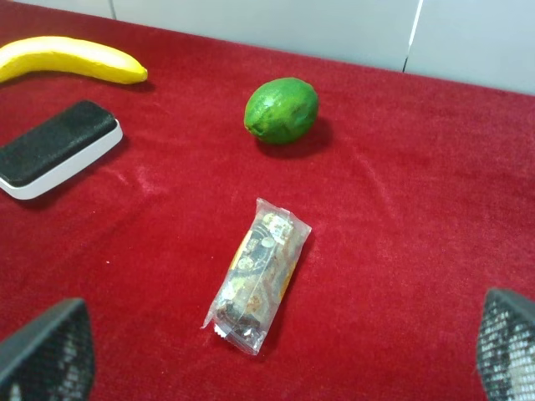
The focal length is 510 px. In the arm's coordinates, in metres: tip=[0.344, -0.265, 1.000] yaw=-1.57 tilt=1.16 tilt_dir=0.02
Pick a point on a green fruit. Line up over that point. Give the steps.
Green fruit: at (281, 109)
Spot straight below the gripper: below the image
Offset right in the image ≈ 0.014 m
Offset up in the image ≈ 0.359 m
Image right, in the arm's axes = (cos(yaw), sin(yaw)) = (cos(-1.57), sin(-1.57)) = (0.001, -1.000)
Image up, in the arm's axes = (-sin(yaw), cos(yaw)) = (1.000, 0.001)
Move = offset right × image right + offset up × image up = 0.014 × (0.001, -1.000) + 0.359 × (1.000, 0.001) = (0.359, -0.014) m
Goal = tip + move = (0.344, -0.265) + (0.359, -0.014) = (0.703, -0.279) m
Length of the move = √(0.359² + (-0.014)²) = 0.359 m
Lined up before moving (within 0.02 m)? 0.359 ≥ 0.02, so no
